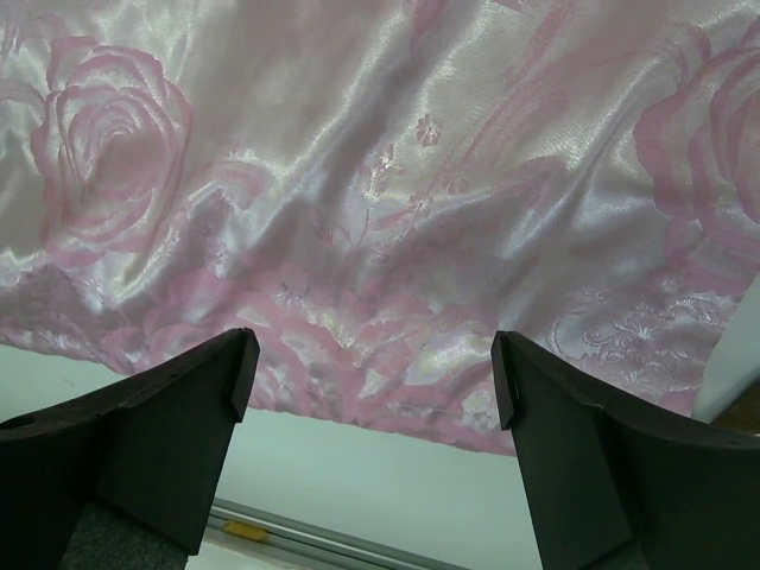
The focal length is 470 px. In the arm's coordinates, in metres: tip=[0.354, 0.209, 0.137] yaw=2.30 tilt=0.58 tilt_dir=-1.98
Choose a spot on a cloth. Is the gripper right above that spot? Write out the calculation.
Cloth: pixel (371, 183)
Where the gripper would land: (432, 252)
Error right in the image ~ -0.032 m
Error up in the image ~ 0.034 m
Image right, in the arm's axes = (cos(yaw), sin(yaw)) = (cos(2.30), sin(2.30)) = (-0.666, 0.746)
Image up, in the arm's axes = (-sin(yaw), cos(yaw)) = (-0.746, -0.666)
Move = error right * image right + error up * image up = -0.032 * (-0.666, 0.746) + 0.034 * (-0.746, -0.666) = (-0.004, -0.047) m
New position = tip + move = (0.354, 0.209) + (-0.004, -0.047) = (0.350, 0.162) m
Length of the move = sqrt((-0.004)**2 + (-0.047)**2) = 0.047 m
Lined up (within 0.02 m)? 0.047 >= 0.02, so no
